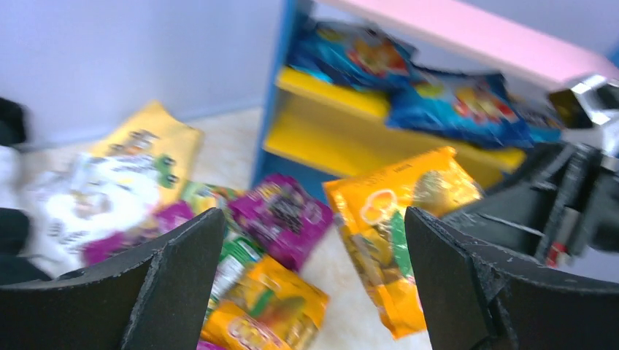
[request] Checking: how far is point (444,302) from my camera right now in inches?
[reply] 4.1in
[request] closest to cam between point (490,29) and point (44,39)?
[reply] point (490,29)
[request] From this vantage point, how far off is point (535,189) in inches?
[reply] 10.2in
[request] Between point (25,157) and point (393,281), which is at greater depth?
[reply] point (25,157)
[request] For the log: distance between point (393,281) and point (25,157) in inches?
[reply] 27.1in
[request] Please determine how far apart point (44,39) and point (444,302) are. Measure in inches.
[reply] 27.2in
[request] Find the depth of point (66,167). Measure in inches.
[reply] 22.5in
